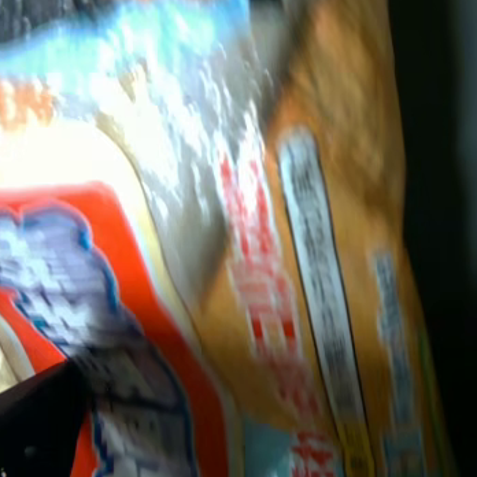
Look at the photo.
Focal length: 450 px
Prompt: Measure how far the printed snack bag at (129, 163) is from the gripper's fingertips.
[A] 0.035 m [B] 0.057 m
Response: B

